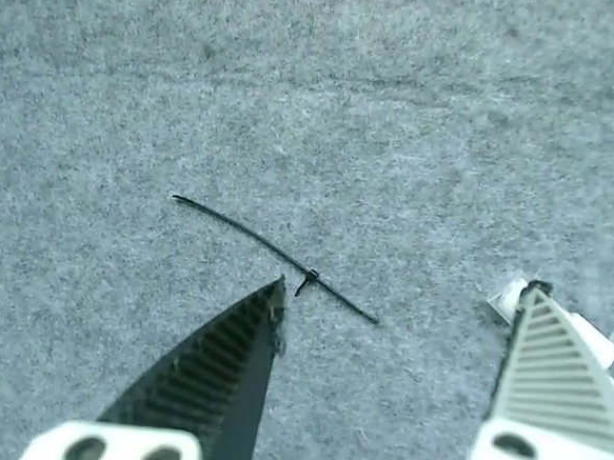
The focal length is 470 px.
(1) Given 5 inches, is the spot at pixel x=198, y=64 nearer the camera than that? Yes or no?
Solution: no
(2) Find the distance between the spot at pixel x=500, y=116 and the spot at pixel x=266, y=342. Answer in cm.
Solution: approximately 12.9 centimeters
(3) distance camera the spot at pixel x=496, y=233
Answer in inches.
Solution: approximately 7.4 inches
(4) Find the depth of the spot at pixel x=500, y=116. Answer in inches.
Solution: approximately 7.2 inches
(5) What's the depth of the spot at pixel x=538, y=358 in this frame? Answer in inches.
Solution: approximately 3.8 inches
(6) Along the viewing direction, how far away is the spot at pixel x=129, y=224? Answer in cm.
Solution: approximately 23.1 centimeters
